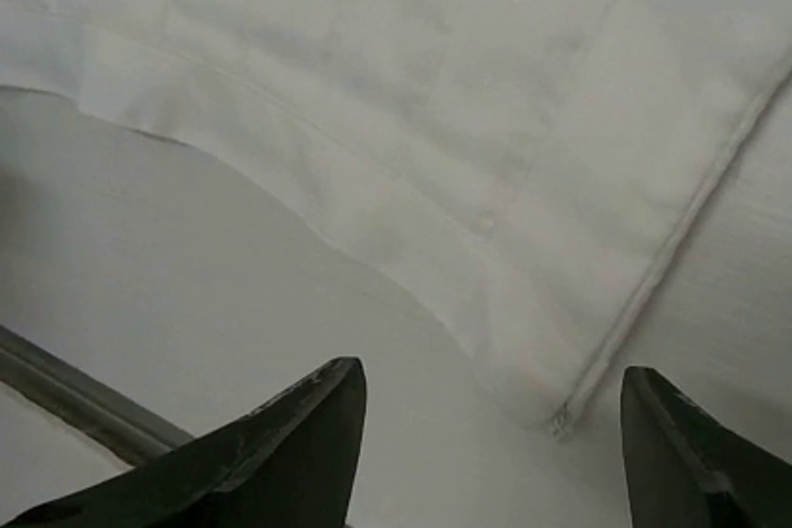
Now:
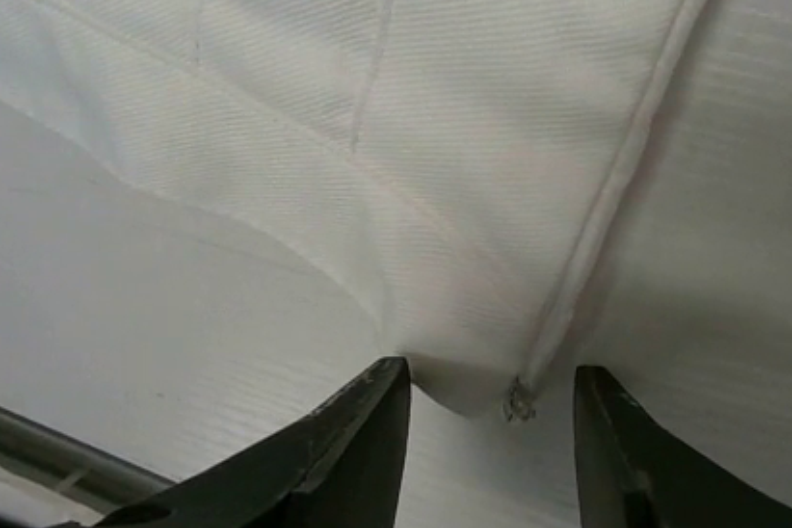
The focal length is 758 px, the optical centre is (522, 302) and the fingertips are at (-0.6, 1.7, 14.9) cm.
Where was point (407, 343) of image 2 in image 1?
[494, 375]
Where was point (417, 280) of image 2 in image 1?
[512, 331]
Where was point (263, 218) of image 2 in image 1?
[408, 279]
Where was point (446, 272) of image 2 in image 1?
[534, 328]
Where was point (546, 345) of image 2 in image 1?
[591, 380]
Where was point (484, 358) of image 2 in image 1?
[546, 386]
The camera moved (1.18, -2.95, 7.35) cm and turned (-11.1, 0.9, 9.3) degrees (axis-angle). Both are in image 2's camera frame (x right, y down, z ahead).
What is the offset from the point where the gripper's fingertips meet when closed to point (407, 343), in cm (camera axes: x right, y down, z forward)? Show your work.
Match in image 1: (494, 375)
Lens distortion: small
Without the rotation = (494, 375) rotated by (11.1, -0.9, -9.3) degrees = (482, 233)
Parallax in y = 233 − 343 = -110 px
Pixels from centre = 233 − 302 = -69 px
Depth = (focal length × move down − pixels from centre × move ahead) ÷ parallax = (758 × (-2.95) − (-69) × 7.35) ÷ (-110) = (-2236.1 − (-507.15)) ÷ (-110) = -1728.95 ÷ (-110) = 15.7 cm
Right of the camera = (x − centre x) × depth ÷ focal length = (407 − 522) × 15.7 ÷ 758 = -2.4 cm
Down from the camera = (y − centre y) × depth ÷ focal length = (343 − 302) × 15.7 ÷ 758 = 0.8 cm
From the fingertips = (right, down, depth) − fingertips = (-2.4, 0.8, 15.7) − (-0.6, 1.7, 14.9) = (-1.8, -0.9, 0.8) cm
Between the fingers? maybe
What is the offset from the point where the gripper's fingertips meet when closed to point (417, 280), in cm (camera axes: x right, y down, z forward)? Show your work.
Match in image 1: (512, 331)
Lens distortion: small
Without the rotation = (512, 331) rotated by (11.1, -0.9, -9.3) degrees = (493, 186)
Parallax in y = 186 − 280 = -94 px
Pixels from centre = 186 − 302 = -116 px
Depth = (focal length × move down − pixels from centre × move ahead) ÷ parallax = (758 × (-2.95) − (-116) × 7.35) ÷ (-94) = (-2236.1 − (-852.6)) ÷ (-94) = -1383.5 ÷ (-94) = 14.7 cm
Right of the camera = (x − centre x) × depth ÷ focal length = (417 − 522) × 14.7 ÷ 758 = -2.0 cm
Down from the camera = (y − centre y) × depth ÷ focal length = (280 − 302) × 14.7 ÷ 758 = -0.4 cm
From the fingertips = (right, down, depth) − fingertips = (-2.0, -0.4, 14.7) − (-0.6, 1.7, 14.9) = (-1.4, -2.1, -0.2) cm
Between the fingers? no
